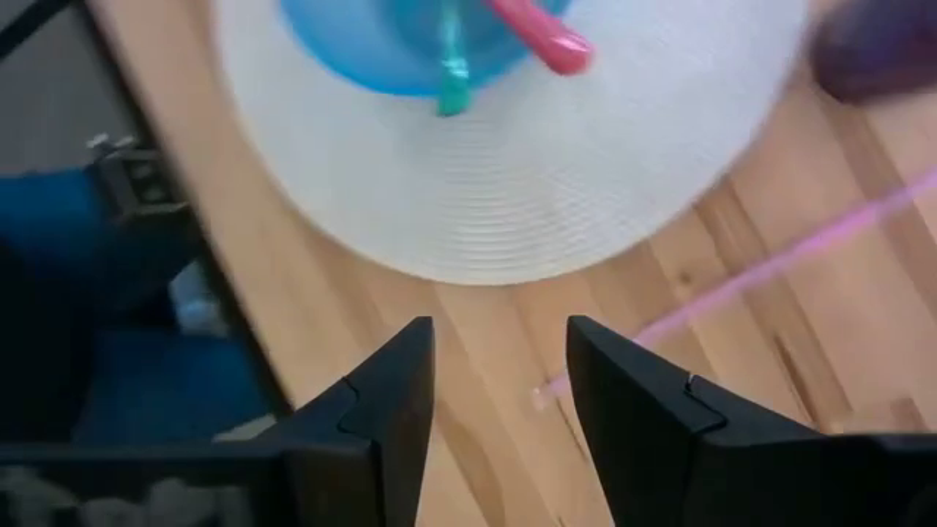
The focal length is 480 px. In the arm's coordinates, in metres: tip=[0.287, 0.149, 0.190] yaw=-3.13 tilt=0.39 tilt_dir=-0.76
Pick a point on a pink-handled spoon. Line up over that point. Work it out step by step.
Pink-handled spoon: at (564, 50)
Going straight down, the gripper lands at: (572, 262)
Offset right in the picture ~ 0.001 m
Offset up in the picture ~ 0.097 m
Picture right, in the arm's axes = (cos(yaw), sin(yaw)) = (cos(-3.13), sin(-3.13)) = (-1.000, -0.012)
Picture up, in the arm's axes = (-sin(yaw), cos(yaw)) = (0.012, -1.000)
Move = offset right * picture right + offset up * picture up = 0.001 * (-1.000, -0.012) + 0.097 * (0.012, -1.000) = (0.000, -0.097) m
Target = tip + move = (0.287, 0.149) + (0.000, -0.097) = (0.287, 0.052) m
Distance to move = sqrt(0.000**2 + (-0.097)**2) = 0.097 m
Lined up before the move (within 0.02 m)? 0.097 >= 0.02, so no
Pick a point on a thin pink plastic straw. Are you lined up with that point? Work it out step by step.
Thin pink plastic straw: at (886, 205)
Going straight down, the gripper lands at: (572, 262)
Offset right in the picture ~ 0.165 m
Offset up in the picture ~ 0.034 m
Picture right, in the arm's axes = (cos(yaw), sin(yaw)) = (cos(-3.13), sin(-3.13)) = (-1.000, -0.012)
Picture up, in the arm's axes = (-sin(yaw), cos(yaw)) = (0.012, -1.000)
Move = offset right * picture right + offset up * picture up = 0.165 * (-1.000, -0.012) + 0.034 * (0.012, -1.000) = (-0.165, -0.036) m
Target = tip + move = (0.287, 0.149) + (-0.165, -0.036) = (0.122, 0.113) m
Distance to move = sqrt((-0.165)**2 + (-0.036)**2) = 0.169 m
Lined up (within 0.02 m)? 0.169 >= 0.02, so no
